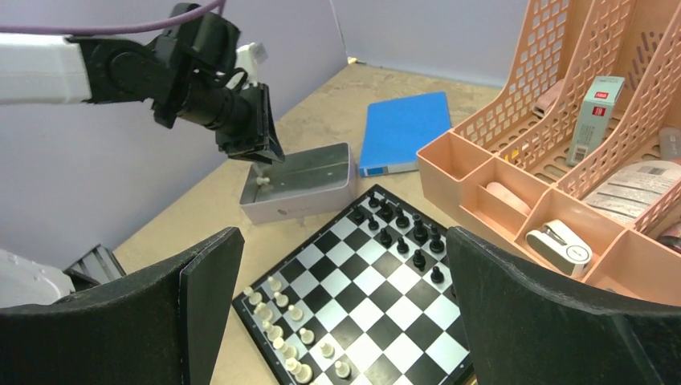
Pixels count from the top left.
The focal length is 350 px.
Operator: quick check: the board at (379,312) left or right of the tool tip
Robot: Right
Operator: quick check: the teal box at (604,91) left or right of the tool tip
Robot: Right
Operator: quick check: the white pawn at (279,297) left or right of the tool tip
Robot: Left
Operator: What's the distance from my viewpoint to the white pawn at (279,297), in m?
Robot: 0.456 m
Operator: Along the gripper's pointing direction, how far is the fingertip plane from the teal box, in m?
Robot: 0.283 m
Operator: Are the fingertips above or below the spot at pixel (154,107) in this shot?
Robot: Below
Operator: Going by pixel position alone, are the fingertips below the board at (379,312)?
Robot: No
